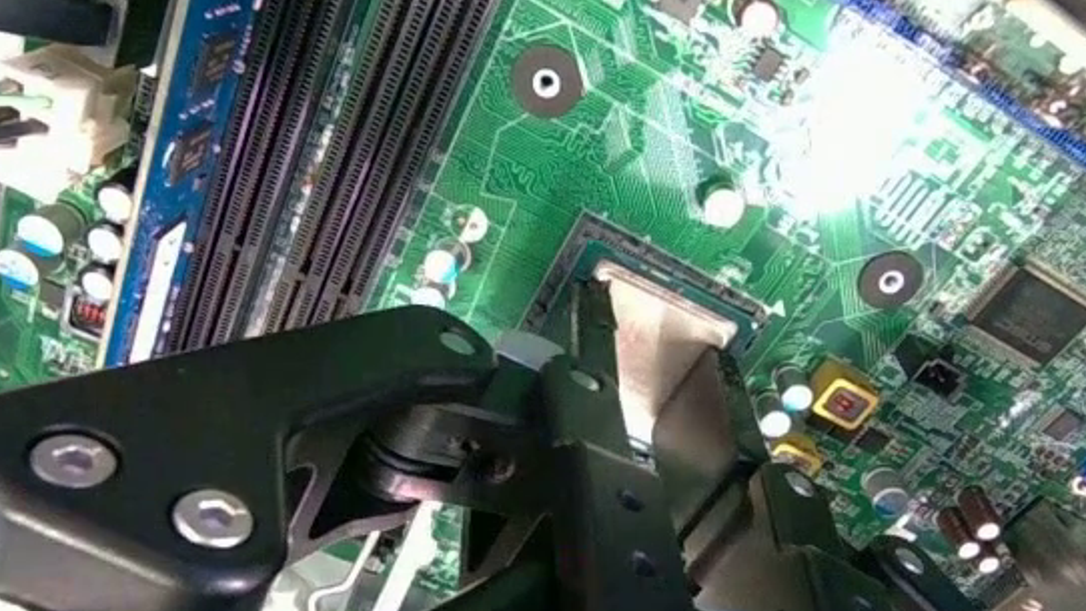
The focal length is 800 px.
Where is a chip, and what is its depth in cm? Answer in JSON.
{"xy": [1030, 311], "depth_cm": 15.7}
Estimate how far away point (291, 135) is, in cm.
13.6
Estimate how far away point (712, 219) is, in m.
0.15
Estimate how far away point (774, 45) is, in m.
0.13
